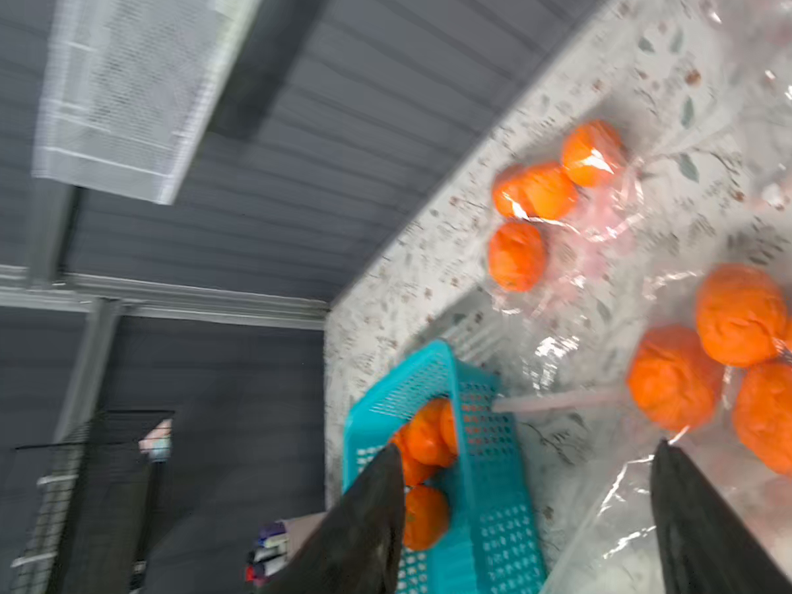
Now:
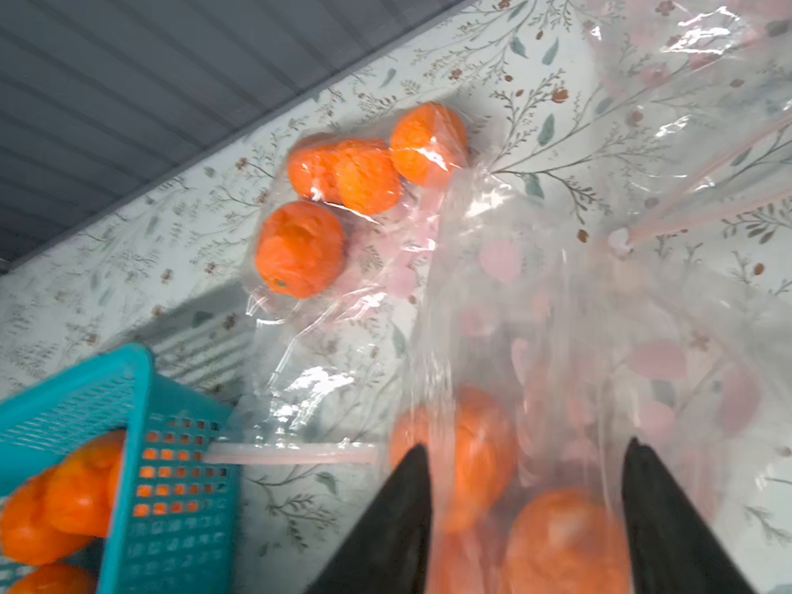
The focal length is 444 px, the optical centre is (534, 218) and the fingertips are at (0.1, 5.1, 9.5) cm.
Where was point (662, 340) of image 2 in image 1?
out of view
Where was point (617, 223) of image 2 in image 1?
[768, 179]
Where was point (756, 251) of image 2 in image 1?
out of view
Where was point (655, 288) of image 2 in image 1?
out of view
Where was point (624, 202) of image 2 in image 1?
[771, 158]
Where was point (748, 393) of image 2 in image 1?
out of view
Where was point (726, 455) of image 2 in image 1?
out of view
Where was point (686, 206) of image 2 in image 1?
out of view
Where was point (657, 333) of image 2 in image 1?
out of view
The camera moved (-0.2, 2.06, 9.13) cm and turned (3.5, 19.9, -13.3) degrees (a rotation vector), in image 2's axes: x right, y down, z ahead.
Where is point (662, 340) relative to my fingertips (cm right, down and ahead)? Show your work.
Match in image 1: out of view, so can't triangulate
Depth by eye ≈ 28.6 cm
Right of the camera ≈ 8.3 cm
Down from the camera ≈ 7.3 cm
Offset = (right, down, depth) − fingertips = (8.3, 7.3, 28.6) − (0.1, 5.1, 9.5) = (8.2, 2.2, 19.1) cm
If I closed now, would that point be between the fingertips? no
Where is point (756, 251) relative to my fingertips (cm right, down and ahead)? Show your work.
Match in image 1: out of view, so can't triangulate
Depth by eye ≈ 29.5 cm
Right of the camera ≈ 14.8 cm
Down from the camera ≈ 2.0 cm
Offset = (right, down, depth) − fingertips = (14.8, 2.0, 29.5) − (0.1, 5.1, 9.5) = (14.7, -3.1, 20.0) cm
If I closed now, would that point be between the fingertips? no
